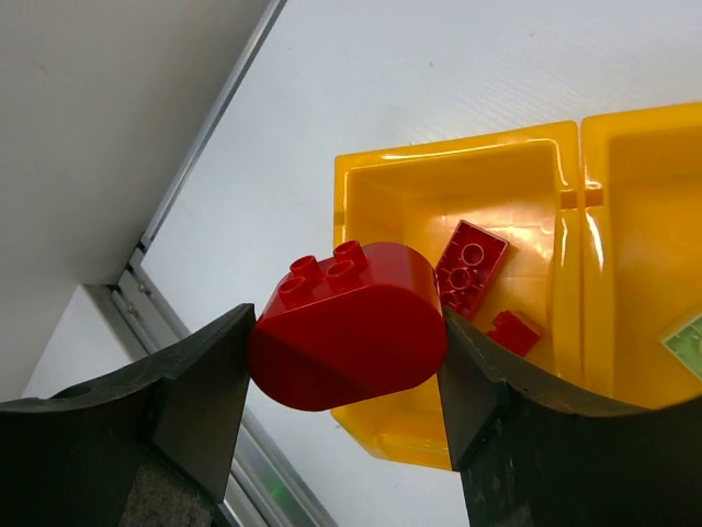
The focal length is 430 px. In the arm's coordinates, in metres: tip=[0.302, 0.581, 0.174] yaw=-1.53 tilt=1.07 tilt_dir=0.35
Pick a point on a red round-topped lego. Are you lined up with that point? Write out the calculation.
Red round-topped lego: at (349, 324)
Where the gripper would land if lowered vertically: (343, 315)
Error right in the picture ≈ 0.018 m
Error up in the picture ≈ -0.002 m
Picture right, in the arm's axes = (cos(yaw), sin(yaw)) = (cos(-1.53), sin(-1.53)) = (0.041, -0.999)
Picture up, in the arm's axes = (-sin(yaw), cos(yaw)) = (0.999, 0.041)
Move = error right · picture right + error up · picture up = 0.018 · (0.041, -0.999) + (-0.002) · (0.999, 0.041) = (-0.001, -0.018) m
New position = tip + move = (0.302, 0.581) + (-0.001, -0.018) = (0.301, 0.563) m
Length of the move = √((-0.001)² + (-0.018)²) = 0.018 m
Lined up (within 0.02 m)? 0.018 < 0.02, so yes
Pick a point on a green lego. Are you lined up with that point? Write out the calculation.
Green lego: at (686, 338)
Where the gripper would land if lowered vertically: (343, 315)
Error right in the picture ≈ 0.113 m
Error up in the picture ≈ -0.011 m
Picture right, in the arm's axes = (cos(yaw), sin(yaw)) = (cos(-1.53), sin(-1.53)) = (0.041, -0.999)
Picture up, in the arm's axes = (-sin(yaw), cos(yaw)) = (0.999, 0.041)
Move = error right · picture right + error up · picture up = 0.113 · (0.041, -0.999) + (-0.011) · (0.999, 0.041) = (-0.006, -0.113) m
New position = tip + move = (0.302, 0.581) + (-0.006, -0.113) = (0.296, 0.468) m
Length of the move = √((-0.006)² + (-0.113)²) = 0.113 m
Lined up (within 0.02 m)? 0.113 ≥ 0.02, so no
